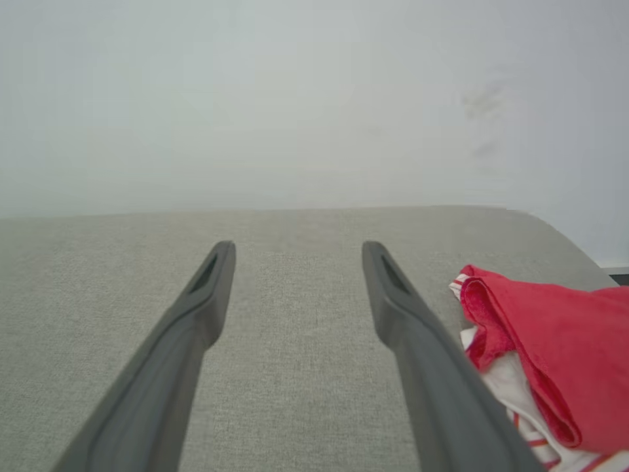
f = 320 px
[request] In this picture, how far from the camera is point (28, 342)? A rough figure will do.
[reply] 27 centimetres
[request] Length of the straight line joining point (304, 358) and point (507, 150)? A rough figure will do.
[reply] 59 centimetres
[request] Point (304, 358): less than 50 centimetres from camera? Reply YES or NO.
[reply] YES
